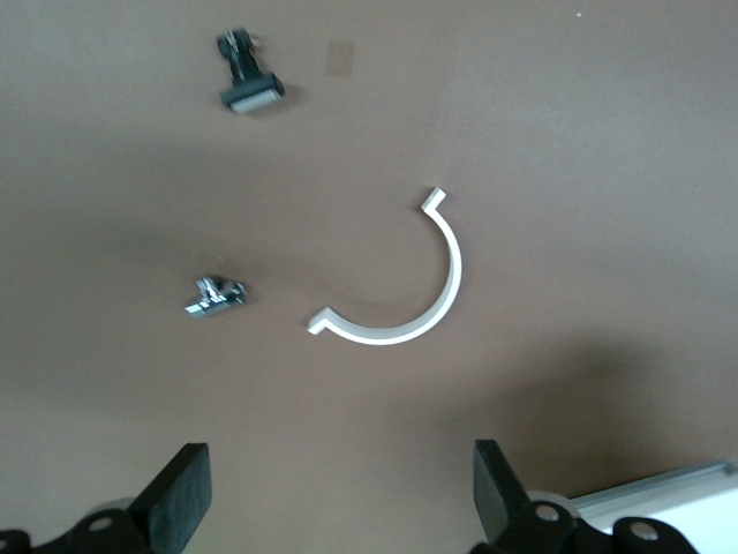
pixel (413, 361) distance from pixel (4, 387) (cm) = 46
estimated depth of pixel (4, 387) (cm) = 50
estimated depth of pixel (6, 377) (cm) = 49
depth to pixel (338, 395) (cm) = 51
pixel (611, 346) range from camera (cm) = 50
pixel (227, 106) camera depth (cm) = 41
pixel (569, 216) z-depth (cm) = 45
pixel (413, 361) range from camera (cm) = 50
